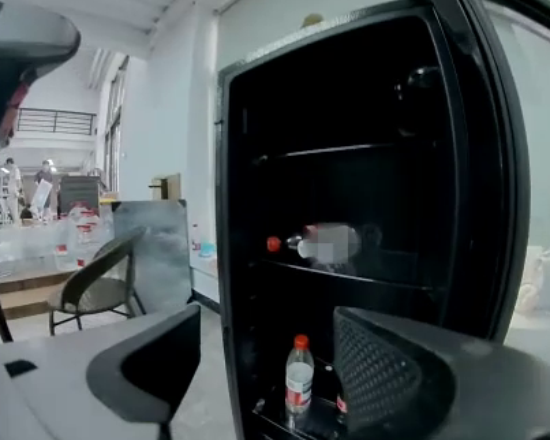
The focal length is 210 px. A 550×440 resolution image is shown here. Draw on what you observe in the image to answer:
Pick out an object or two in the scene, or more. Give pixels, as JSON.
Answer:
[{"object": "clear red-capped bottle", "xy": [300, 376]}]

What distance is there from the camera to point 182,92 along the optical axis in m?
1.55

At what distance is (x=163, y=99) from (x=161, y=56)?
2.297 feet

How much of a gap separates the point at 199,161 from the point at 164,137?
1.947ft

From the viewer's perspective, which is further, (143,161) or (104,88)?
(104,88)

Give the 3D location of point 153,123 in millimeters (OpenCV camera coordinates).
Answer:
(-1355, -1076, 1956)

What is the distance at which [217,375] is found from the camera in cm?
82.3

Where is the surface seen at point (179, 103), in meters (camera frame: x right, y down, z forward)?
(-0.852, -1.047, 1.582)

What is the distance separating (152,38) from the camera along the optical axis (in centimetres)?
201.1

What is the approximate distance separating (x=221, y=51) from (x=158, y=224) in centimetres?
164.0

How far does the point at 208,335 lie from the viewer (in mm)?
1133

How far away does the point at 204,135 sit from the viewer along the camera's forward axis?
5.279 ft

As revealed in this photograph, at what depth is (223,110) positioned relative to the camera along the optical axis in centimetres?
34.7

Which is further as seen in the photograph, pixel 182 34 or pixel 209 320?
pixel 182 34

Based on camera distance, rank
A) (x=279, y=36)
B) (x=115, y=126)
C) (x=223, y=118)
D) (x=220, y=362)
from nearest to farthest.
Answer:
(x=223, y=118)
(x=220, y=362)
(x=279, y=36)
(x=115, y=126)

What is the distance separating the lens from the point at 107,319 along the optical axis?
1.14 meters

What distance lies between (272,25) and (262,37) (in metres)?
0.12

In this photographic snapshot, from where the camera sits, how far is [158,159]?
6.108 feet
